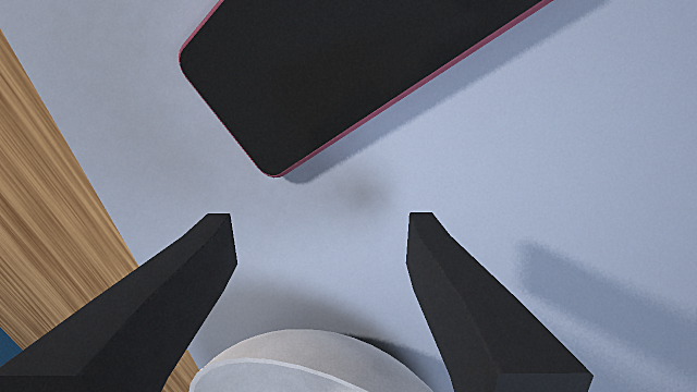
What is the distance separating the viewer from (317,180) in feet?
0.549

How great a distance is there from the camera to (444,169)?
14.5 cm

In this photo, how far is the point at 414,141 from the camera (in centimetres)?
14.3

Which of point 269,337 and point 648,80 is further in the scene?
point 269,337

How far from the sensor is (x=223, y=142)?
17.4cm

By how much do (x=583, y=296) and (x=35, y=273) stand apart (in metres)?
0.409

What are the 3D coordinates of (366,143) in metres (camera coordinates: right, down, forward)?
(0.008, -0.022, 0.150)

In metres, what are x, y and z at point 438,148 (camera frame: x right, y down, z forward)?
(0.036, -0.019, 0.141)

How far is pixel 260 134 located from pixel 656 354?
0.654 ft

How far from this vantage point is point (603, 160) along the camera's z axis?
0.409 ft

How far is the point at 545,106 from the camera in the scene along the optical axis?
0.401 ft

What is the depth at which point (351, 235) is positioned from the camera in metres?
0.177

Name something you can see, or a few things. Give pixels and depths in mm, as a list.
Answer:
- phone (327, 64): 131 mm

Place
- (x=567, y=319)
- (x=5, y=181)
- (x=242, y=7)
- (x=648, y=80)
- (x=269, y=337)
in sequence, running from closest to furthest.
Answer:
1. (x=648, y=80)
2. (x=242, y=7)
3. (x=567, y=319)
4. (x=269, y=337)
5. (x=5, y=181)

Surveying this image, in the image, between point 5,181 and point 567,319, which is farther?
point 5,181

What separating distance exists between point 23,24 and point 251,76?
0.134 meters

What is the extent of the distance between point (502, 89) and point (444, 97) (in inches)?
0.77

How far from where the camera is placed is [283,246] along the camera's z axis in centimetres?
19.6
